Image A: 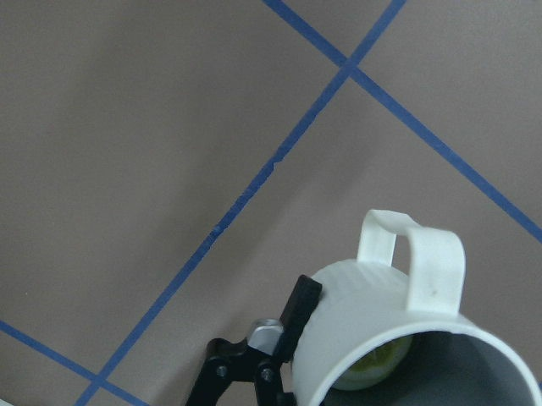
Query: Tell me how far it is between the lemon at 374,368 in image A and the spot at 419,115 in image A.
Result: Taking depth into account, the lemon at 374,368 in image A and the spot at 419,115 in image A are 22.4 cm apart.
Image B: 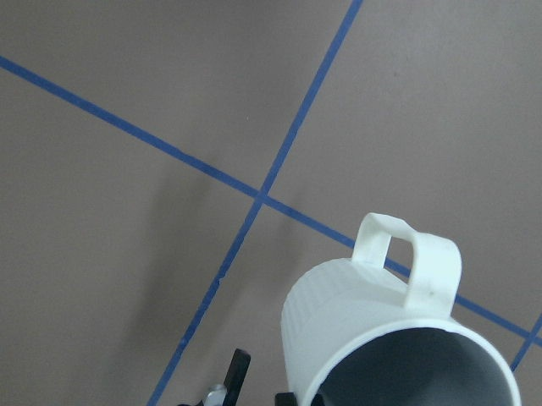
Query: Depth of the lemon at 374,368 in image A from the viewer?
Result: The camera is separated from the lemon at 374,368 in image A by 21.4 cm.
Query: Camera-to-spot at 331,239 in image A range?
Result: As far as I can tell, the spot at 331,239 in image A is 37.1 cm from the camera.
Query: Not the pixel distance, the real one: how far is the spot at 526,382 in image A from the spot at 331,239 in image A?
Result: Taking depth into account, the spot at 526,382 in image A and the spot at 331,239 in image A are 22.4 cm apart.
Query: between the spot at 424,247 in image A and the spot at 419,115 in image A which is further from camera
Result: Seen from the camera, of the spot at 424,247 in image A and the spot at 419,115 in image A the further one is the spot at 419,115 in image A.
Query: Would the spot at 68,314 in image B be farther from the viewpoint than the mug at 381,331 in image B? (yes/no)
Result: Yes.
